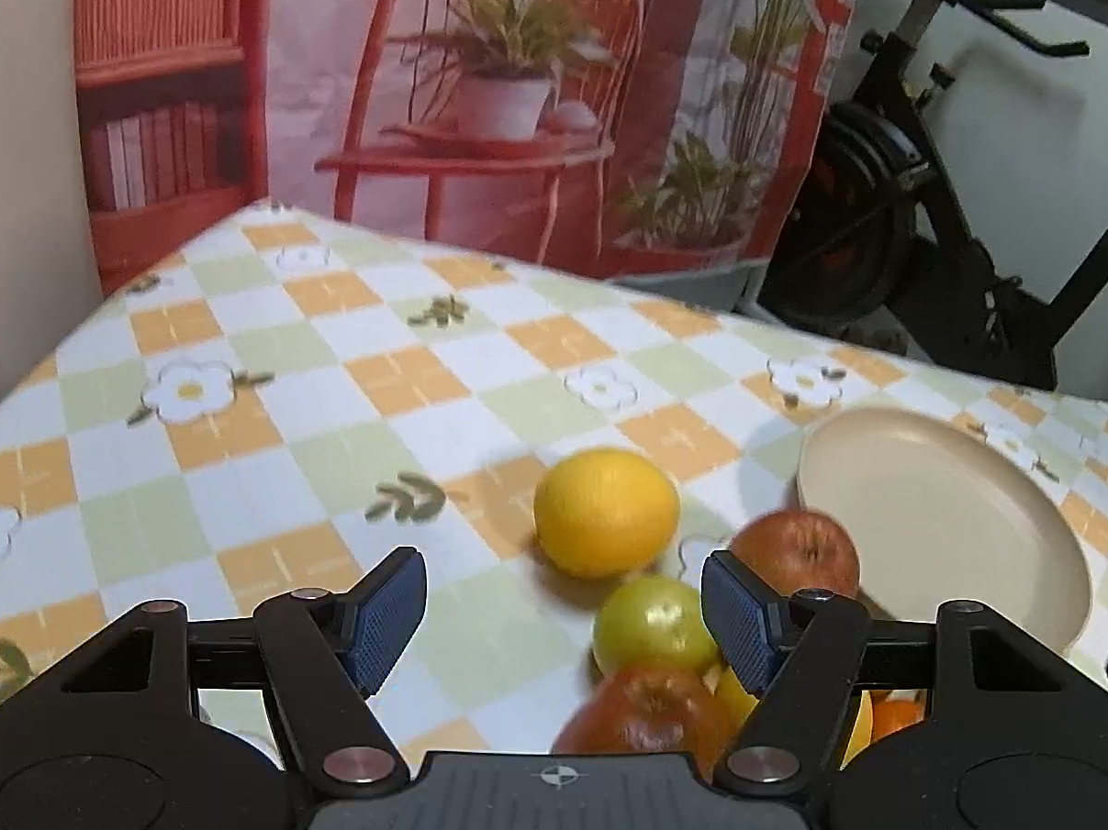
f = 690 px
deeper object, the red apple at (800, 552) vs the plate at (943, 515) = The plate
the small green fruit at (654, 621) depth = 232mm
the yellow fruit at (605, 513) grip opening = 61mm
